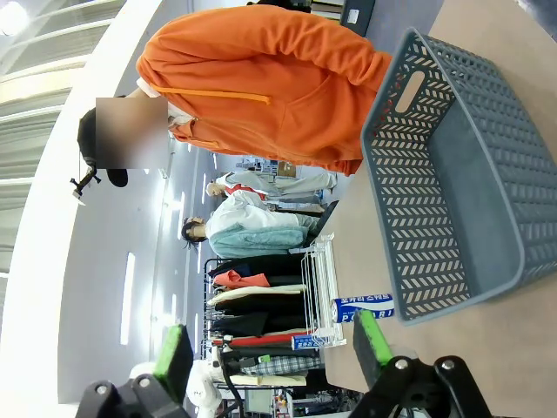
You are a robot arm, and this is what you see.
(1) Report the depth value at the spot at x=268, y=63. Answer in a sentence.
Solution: The camera sees the spot at x=268, y=63 at a depth of 68.3 cm.
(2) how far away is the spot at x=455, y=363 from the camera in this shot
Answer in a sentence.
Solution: The spot at x=455, y=363 appears at a camera distance of 9.3 cm.
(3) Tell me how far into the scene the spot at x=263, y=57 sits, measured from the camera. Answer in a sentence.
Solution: The spot at x=263, y=57 has a depth from the camera of 68.0 cm.
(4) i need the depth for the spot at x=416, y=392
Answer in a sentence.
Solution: In this image, the depth of the spot at x=416, y=392 is roughly 9.3 cm.
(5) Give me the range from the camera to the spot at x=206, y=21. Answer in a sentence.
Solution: The z-distance from the camera to the spot at x=206, y=21 is 61.2 cm.
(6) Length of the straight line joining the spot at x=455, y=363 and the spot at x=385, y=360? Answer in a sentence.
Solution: The distance separating the spot at x=455, y=363 and the spot at x=385, y=360 is roughly 2.9 cm.
